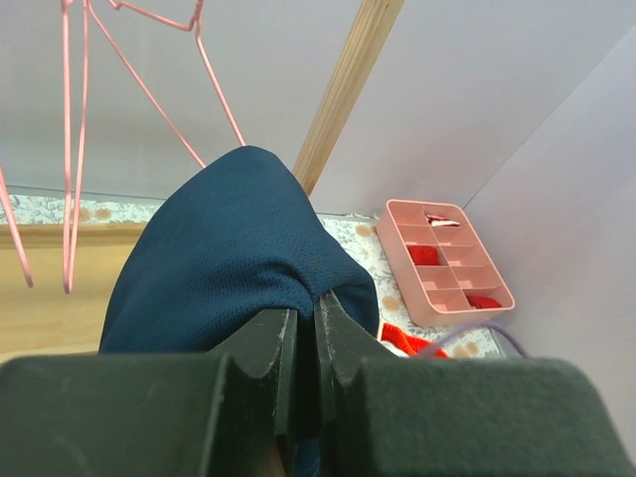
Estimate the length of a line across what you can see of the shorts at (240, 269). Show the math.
True size ≈ 10.4 cm
Endpoints: (140, 238), (377, 312)
Apparent size = √((377 − 140)² + (312 − 238)²) = 248 px
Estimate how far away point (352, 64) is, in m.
0.419
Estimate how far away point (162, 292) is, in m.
0.137
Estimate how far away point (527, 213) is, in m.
0.889
